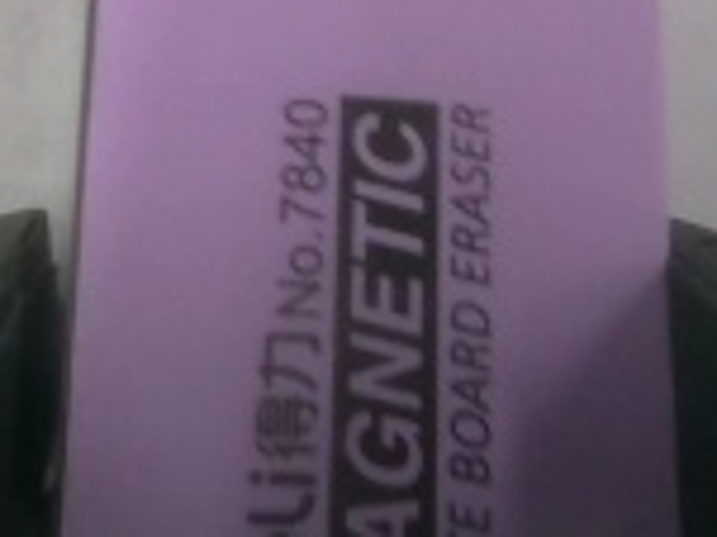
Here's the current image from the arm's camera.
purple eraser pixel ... (372, 273)
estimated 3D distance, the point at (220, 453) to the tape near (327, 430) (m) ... Can't see any tape.
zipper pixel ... No zipper in this image.
